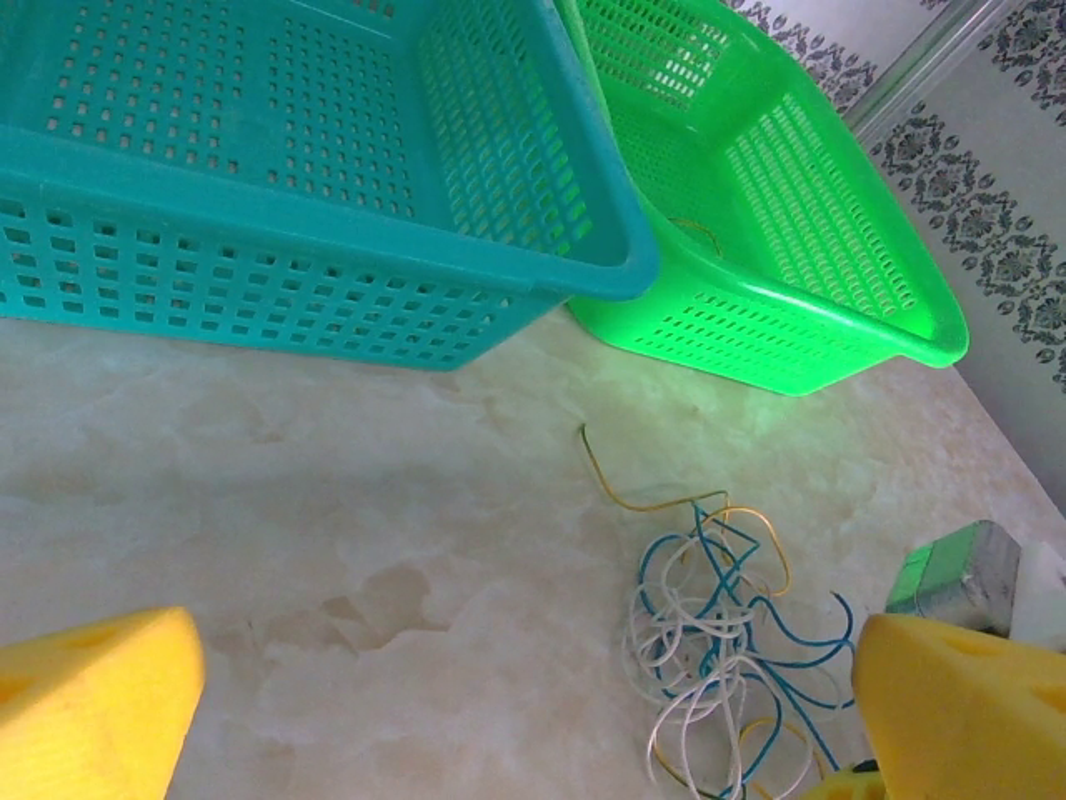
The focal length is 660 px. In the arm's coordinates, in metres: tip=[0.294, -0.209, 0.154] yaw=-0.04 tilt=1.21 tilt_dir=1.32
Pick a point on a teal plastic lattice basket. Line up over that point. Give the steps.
Teal plastic lattice basket: pixel (333, 252)
Going straight down, the gripper lands at: (290, 796)
Gap right in the picture: about -0.039 m, after correcting for the viewing angle (in raw pixels, the point is right of the landing spot)
Gap up in the picture: about 0.112 m
Picture right, in the arm's axes = (cos(yaw), sin(yaw)) = (cos(-0.04), sin(-0.04)) = (0.999, -0.040)
Picture up, in the arm's axes = (-sin(yaw), cos(yaw)) = (0.040, 0.999)
Move = gap right * picture right + gap up * picture up = -0.039 * (0.999, -0.040) + 0.112 * (0.040, 0.999) = (-0.034, 0.113) m
Goal = tip + move = (0.294, -0.209) + (-0.034, 0.113) = (0.260, -0.096) m
Length of the move = sqrt((-0.034)^2 + 0.113^2) = 0.118 m
Lined up before moving (within 0.02 m)? 0.118 >= 0.02, so no
